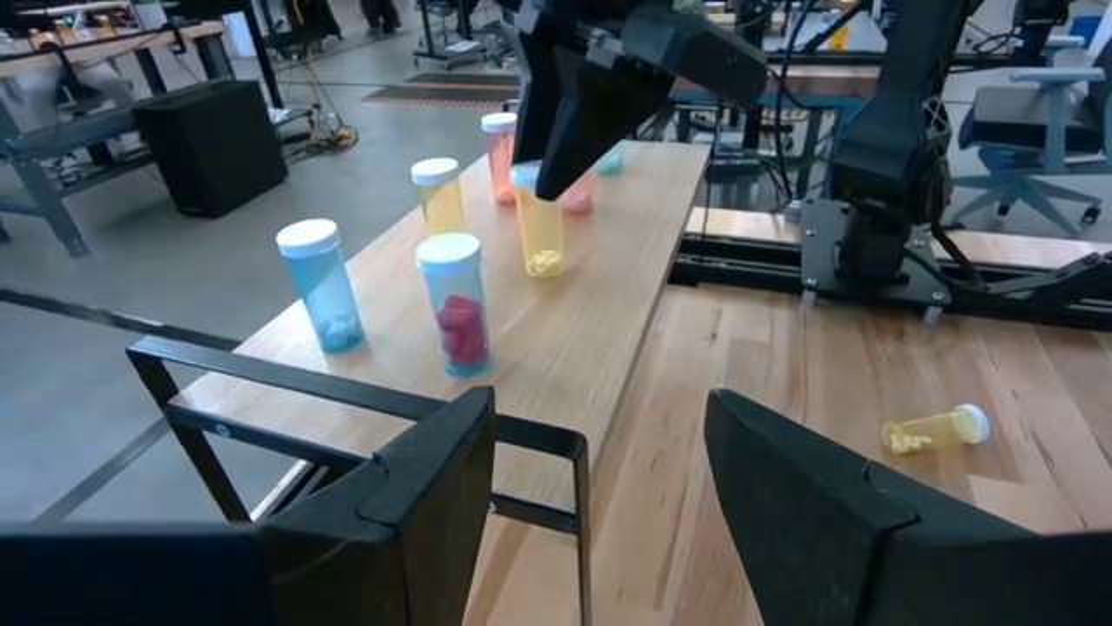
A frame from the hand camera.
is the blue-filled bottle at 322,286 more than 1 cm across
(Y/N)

Y

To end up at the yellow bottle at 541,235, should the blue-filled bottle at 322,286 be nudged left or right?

Right

